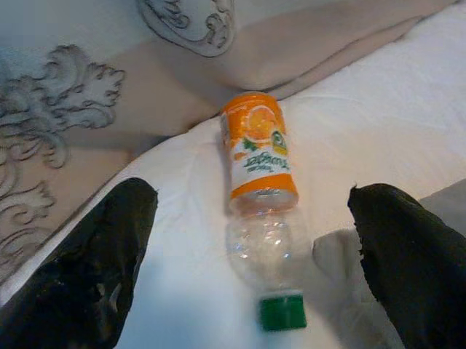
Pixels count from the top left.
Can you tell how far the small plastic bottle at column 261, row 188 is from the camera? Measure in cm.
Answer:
Around 22.5 cm.
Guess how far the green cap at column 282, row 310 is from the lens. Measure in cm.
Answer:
Roughly 20.6 cm.
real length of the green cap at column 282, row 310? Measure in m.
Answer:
Estimated 0.032 m.
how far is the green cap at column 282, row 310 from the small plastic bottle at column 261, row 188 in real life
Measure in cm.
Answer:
My estimate is 8.7 cm.
